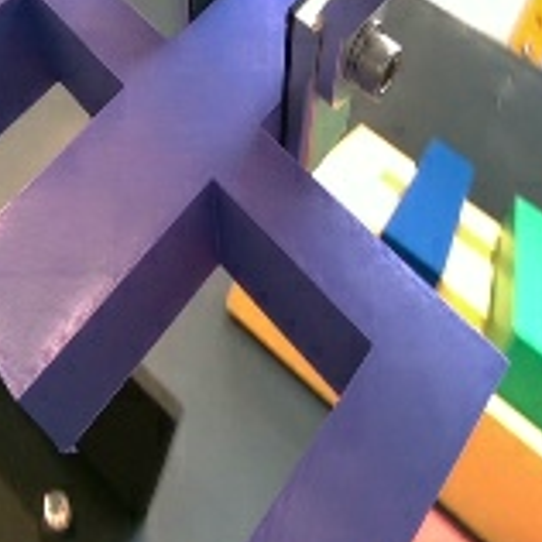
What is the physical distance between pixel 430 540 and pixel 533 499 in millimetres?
72

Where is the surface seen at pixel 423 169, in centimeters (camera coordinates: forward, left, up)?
(39.0, -10.9, 5.5)

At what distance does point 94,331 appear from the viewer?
0.10m

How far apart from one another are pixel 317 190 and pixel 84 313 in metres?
0.05

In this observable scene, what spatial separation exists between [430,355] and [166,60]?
78mm

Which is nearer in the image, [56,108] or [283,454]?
[283,454]

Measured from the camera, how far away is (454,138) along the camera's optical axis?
21.11 inches

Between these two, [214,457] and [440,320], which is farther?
[214,457]

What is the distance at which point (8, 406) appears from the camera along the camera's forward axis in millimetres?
214

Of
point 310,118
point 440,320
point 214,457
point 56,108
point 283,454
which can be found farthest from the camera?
point 56,108

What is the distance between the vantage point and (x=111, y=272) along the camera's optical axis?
0.345 feet

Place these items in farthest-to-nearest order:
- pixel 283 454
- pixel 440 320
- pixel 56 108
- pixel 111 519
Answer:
pixel 56 108
pixel 283 454
pixel 111 519
pixel 440 320

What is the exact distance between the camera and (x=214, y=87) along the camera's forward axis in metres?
0.12

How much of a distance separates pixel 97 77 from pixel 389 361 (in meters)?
0.09

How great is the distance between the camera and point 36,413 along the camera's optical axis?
10.2cm

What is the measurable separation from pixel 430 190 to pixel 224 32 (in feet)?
0.86

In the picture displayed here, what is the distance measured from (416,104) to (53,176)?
485mm

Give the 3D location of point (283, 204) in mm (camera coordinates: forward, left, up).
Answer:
(113, -2, 11)

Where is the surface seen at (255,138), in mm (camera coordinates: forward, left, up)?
(119, 4, 22)

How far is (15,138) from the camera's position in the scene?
34.6cm

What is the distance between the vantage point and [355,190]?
387 millimetres

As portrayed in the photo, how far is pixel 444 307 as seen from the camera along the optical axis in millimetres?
105

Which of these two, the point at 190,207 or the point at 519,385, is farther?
the point at 519,385
